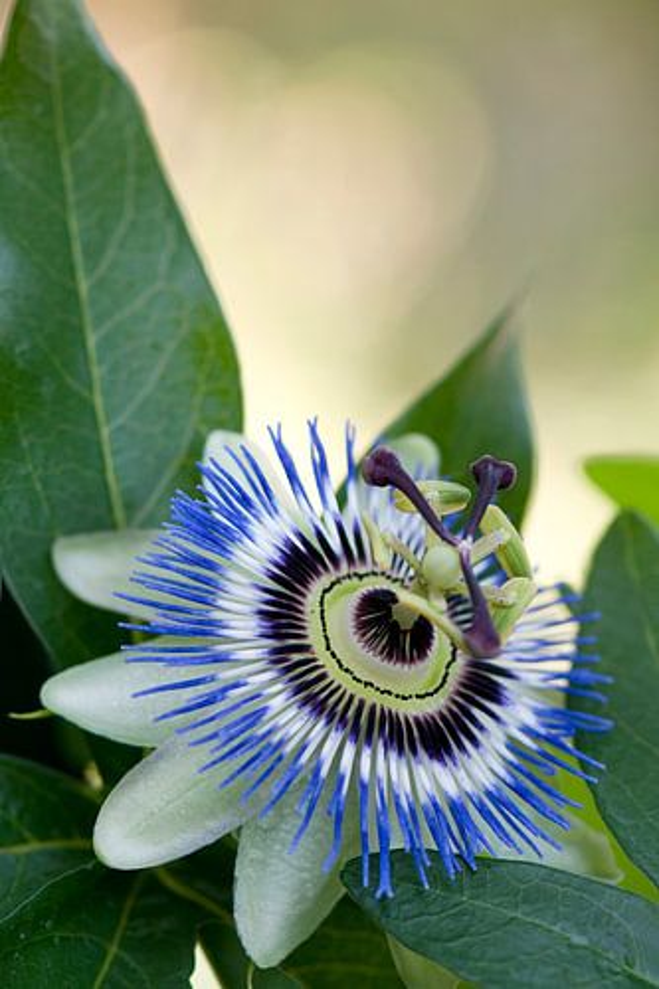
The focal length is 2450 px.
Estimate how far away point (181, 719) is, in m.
0.315
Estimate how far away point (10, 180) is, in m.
0.340
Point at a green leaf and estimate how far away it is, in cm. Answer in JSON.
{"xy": [479, 414], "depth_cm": 38.1}
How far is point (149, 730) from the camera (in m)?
0.314
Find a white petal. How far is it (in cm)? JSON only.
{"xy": [285, 879], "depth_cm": 30.4}
